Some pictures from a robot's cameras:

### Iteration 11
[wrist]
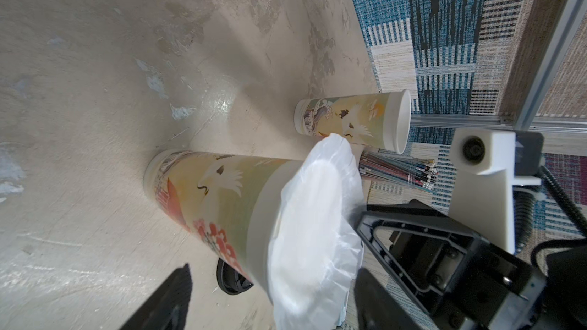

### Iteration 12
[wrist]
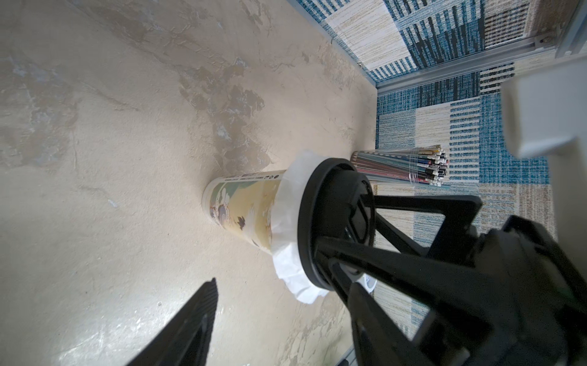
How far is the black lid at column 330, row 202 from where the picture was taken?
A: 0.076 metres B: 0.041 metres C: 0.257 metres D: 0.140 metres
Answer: D
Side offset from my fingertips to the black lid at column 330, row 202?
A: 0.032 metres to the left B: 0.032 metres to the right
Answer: B
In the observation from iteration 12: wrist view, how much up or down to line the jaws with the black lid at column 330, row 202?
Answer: 0.011 metres up
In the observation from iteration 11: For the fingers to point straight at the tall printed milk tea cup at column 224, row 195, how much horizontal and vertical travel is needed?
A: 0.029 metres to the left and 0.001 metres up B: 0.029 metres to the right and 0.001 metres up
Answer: A
